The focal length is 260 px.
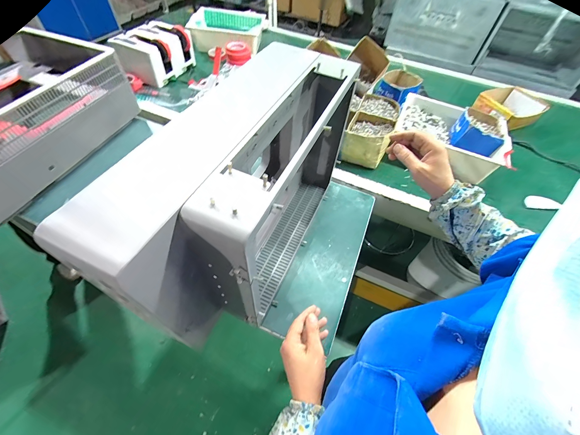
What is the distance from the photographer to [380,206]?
846 millimetres

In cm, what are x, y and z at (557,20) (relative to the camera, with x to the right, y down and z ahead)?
(121.9, -89.8, 119.0)

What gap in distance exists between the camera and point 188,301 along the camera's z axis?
16.03 inches

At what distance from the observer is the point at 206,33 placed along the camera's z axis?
1.20m

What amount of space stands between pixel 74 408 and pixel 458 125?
1.78m

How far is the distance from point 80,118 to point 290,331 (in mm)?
821

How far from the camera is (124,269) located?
261mm

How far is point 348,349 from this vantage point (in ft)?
3.90

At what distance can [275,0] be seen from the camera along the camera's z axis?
54.17 inches

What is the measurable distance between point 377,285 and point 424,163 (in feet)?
3.58

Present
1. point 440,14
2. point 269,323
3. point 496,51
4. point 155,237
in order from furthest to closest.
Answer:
point 496,51, point 440,14, point 269,323, point 155,237

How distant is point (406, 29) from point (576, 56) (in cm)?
84.2

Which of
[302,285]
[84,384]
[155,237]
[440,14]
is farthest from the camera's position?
[440,14]

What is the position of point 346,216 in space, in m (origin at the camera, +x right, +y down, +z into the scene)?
(0.167, -0.003, 0.779)

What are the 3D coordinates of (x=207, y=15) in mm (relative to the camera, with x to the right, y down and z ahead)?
(-413, -1008, 1304)

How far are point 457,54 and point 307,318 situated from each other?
5.640 feet

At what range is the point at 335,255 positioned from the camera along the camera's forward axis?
699 millimetres

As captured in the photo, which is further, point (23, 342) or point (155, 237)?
point (23, 342)

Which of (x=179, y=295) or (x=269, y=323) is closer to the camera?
(x=179, y=295)

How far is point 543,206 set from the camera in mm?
821

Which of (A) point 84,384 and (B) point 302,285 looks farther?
(A) point 84,384

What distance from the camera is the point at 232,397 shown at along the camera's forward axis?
107.5 centimetres

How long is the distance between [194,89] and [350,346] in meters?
1.29
